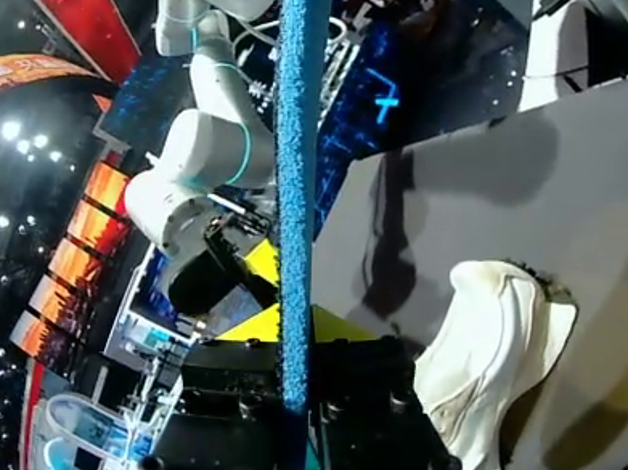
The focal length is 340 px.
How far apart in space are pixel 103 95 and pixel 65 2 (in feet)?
6.802

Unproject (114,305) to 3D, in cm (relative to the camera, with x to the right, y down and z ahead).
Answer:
(-335.2, 132.0, 501.3)

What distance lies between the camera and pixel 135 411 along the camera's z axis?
4527 mm

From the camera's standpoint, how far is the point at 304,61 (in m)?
0.057

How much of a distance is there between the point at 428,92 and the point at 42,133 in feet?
17.586

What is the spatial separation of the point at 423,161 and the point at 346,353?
1.989ft

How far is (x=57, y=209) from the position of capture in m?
4.643

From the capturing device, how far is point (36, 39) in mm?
2866

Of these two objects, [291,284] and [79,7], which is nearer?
[291,284]

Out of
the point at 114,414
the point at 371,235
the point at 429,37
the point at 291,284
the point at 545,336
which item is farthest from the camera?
the point at 114,414

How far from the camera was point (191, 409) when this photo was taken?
70 mm

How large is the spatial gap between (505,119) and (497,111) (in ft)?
4.819

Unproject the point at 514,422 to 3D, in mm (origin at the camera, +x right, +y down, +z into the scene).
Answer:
(180, 181, 237)

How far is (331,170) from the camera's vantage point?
2475 millimetres

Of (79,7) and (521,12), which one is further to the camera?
(79,7)

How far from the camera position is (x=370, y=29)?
2.569m

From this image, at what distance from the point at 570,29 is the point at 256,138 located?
81.3 cm

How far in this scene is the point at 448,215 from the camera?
1.595 feet

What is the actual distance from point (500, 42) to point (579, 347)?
7.445 ft

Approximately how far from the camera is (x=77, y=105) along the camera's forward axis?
13.976ft

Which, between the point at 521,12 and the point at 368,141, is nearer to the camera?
the point at 521,12

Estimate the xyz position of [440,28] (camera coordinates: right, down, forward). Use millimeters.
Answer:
(1269, -1984, 2711)

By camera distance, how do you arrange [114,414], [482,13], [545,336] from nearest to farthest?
[545,336] → [482,13] → [114,414]
